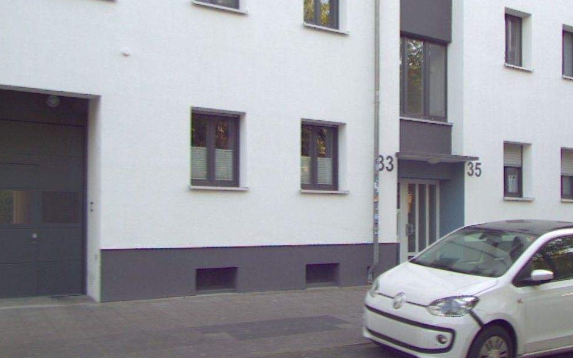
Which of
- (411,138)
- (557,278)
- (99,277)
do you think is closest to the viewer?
(557,278)

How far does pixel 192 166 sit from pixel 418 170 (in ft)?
16.6

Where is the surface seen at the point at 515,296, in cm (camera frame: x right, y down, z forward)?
(222, 109, 553)

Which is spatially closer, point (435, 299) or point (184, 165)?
point (435, 299)

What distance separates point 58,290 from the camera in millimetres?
9514

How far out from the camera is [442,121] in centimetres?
1290

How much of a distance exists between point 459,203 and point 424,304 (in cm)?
762

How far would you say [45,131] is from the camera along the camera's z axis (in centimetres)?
957

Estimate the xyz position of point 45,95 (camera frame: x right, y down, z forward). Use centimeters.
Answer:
(-385, -129, 959)

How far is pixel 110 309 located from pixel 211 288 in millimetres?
2113

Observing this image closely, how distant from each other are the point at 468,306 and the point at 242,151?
564cm

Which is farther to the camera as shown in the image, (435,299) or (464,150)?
(464,150)

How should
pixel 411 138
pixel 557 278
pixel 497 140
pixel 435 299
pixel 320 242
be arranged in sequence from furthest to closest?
pixel 497 140, pixel 411 138, pixel 320 242, pixel 557 278, pixel 435 299

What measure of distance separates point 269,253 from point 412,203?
4.21m

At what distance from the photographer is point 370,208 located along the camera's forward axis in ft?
36.5

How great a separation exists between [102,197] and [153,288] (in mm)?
1594

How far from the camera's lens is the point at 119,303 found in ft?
28.2

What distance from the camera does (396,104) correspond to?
40.9ft

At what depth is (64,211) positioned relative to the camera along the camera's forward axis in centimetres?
966

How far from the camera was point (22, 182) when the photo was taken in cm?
941

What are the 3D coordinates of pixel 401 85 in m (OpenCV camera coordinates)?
(2.47, -1.90, 12.52)

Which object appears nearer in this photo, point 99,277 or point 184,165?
point 99,277

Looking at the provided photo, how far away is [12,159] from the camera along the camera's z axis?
9.37m
